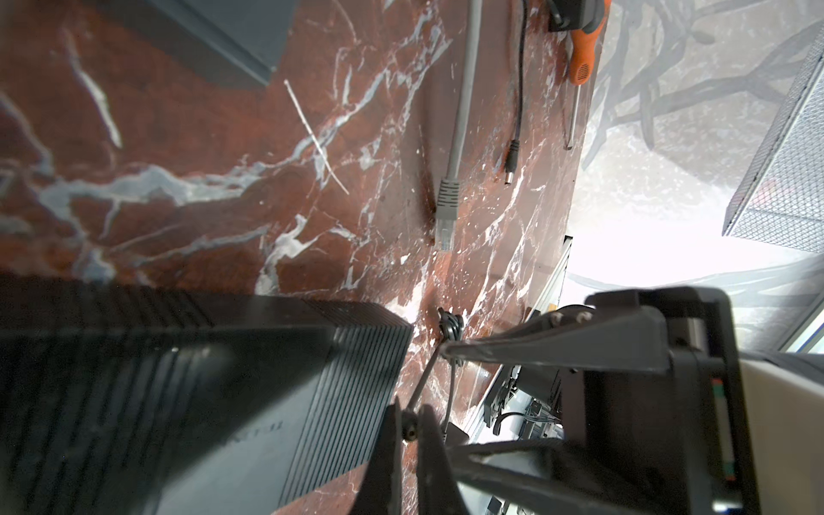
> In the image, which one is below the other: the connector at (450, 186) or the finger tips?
the finger tips
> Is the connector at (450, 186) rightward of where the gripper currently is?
yes
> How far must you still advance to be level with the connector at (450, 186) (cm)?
10.1 centimetres
